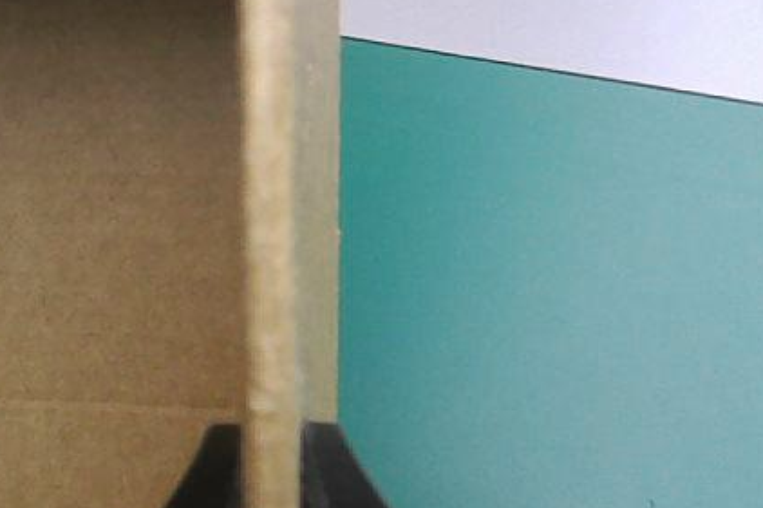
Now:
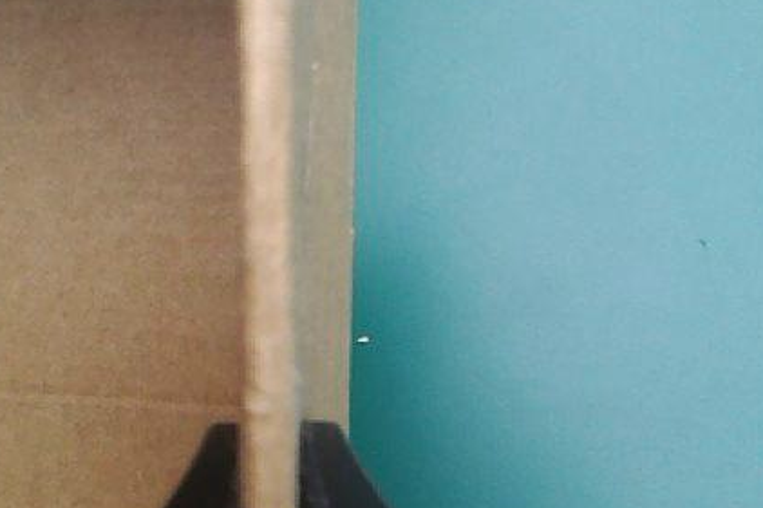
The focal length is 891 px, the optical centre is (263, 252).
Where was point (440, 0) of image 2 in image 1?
[474, 278]
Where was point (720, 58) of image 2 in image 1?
[671, 355]
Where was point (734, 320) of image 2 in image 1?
out of view
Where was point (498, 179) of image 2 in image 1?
[497, 413]
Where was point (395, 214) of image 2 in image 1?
[418, 425]
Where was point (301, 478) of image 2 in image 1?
on the gripper
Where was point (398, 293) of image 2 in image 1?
[411, 485]
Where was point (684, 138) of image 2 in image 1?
[638, 408]
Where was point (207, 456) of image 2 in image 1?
on the gripper
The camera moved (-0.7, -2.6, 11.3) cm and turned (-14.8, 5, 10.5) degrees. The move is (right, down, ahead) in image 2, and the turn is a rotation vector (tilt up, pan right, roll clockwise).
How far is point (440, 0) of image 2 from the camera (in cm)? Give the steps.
In image 1: (474, 278)
Lens distortion: small
With the camera's turn undone = (474, 278) rotated by (14.8, -5, -10.5) degrees = (378, 14)
Parallax in x = 378 − 440 = -62 px
Pixels from centre = 378 − 263 = 115 px
Depth = (focal length × move right − pixels from centre × move ahead) / parallax = (891 × (-0.7) − 115 × 11.3) / (-62) = (-623.7 − 1299.5) / (-62) = -1923.2 / (-62) = 31.0 cm
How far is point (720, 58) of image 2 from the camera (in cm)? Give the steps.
In image 1: (671, 355)
Lens distortion: small
With the camera's turn undone = (671, 355) rotated by (14.8, -5, -10.5) degrees = (576, 57)
Parallax in x = 576 − 720 = -144 px
Pixels from centre = 576 − 263 = 313 px
Depth = (focal length × move right − pixels from centre × move ahead) / parallax = (891 × (-0.7) − 313 × 11.3) / (-144) = (-623.7 − 3536.9) / (-144) = -4160.6 / (-144) = 28.9 cm
